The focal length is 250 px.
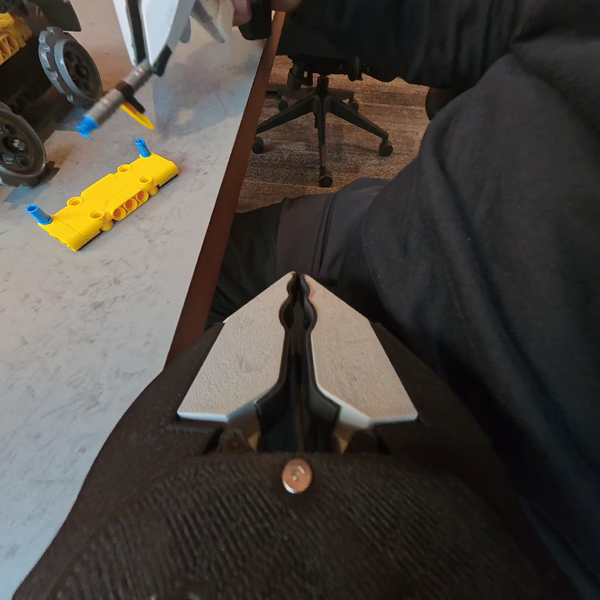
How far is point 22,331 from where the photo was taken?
10.7 centimetres

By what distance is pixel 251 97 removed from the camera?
20.7cm

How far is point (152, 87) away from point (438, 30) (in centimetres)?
25.7

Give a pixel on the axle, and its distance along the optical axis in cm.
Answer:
[112, 99], 13.4 cm

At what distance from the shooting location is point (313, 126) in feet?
4.410

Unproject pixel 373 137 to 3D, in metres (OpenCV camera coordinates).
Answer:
(0.383, -0.849, 1.317)

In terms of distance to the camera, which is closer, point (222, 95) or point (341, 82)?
point (222, 95)

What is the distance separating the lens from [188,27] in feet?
0.614

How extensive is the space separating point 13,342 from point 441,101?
1.381ft

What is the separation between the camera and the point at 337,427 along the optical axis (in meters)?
0.070

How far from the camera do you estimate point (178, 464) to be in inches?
2.16

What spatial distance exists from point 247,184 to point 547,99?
1.170 metres

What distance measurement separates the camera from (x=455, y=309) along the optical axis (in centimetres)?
9.2

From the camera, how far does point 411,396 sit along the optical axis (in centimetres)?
6.9

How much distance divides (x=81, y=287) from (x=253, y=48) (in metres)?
0.270

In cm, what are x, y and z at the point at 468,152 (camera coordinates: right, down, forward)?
(7.6, -6.6, 11.3)

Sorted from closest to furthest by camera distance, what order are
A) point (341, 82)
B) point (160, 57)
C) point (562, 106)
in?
point (562, 106) → point (160, 57) → point (341, 82)

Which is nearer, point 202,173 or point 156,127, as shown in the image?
point 202,173
